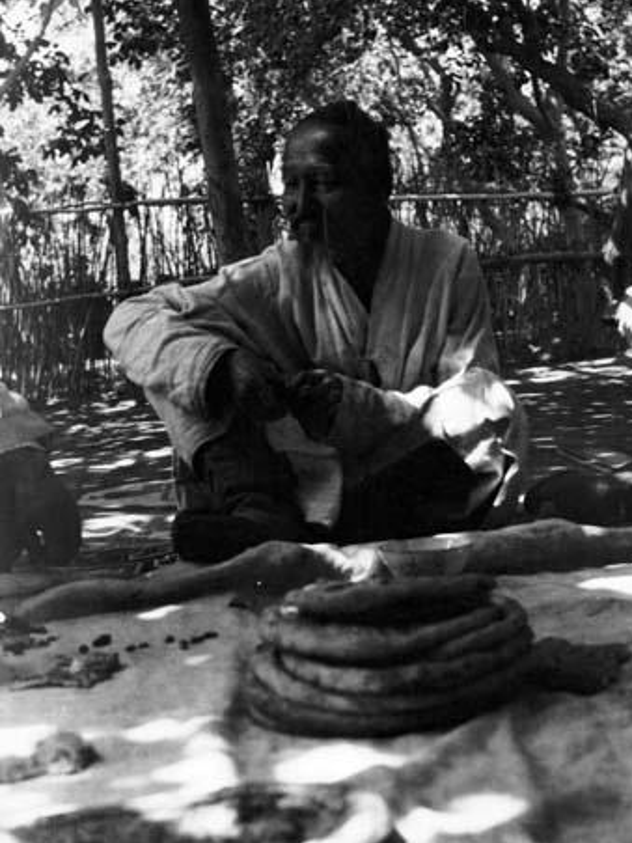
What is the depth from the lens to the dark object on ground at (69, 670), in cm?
316.0
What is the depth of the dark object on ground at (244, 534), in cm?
414.5
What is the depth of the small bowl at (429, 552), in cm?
392.9
